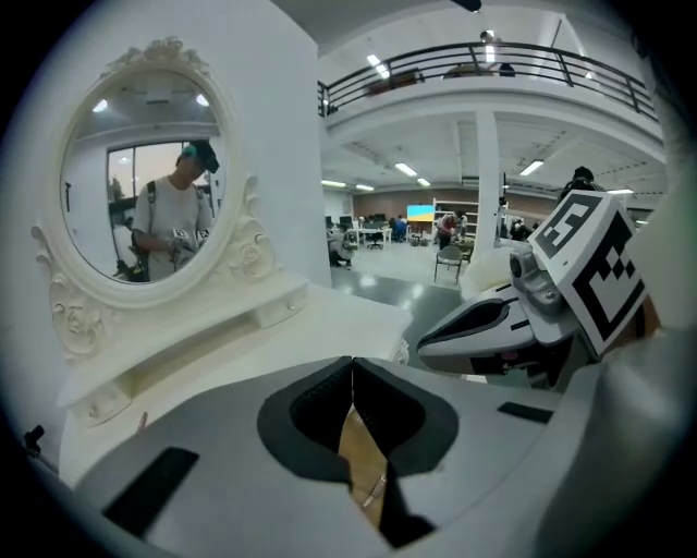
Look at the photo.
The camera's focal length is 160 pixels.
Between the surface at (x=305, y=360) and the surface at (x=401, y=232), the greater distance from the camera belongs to the surface at (x=401, y=232).
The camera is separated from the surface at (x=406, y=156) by 10.8 feet.
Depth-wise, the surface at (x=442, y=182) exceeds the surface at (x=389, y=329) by 13.5 feet.
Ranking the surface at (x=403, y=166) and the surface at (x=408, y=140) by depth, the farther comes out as the surface at (x=403, y=166).
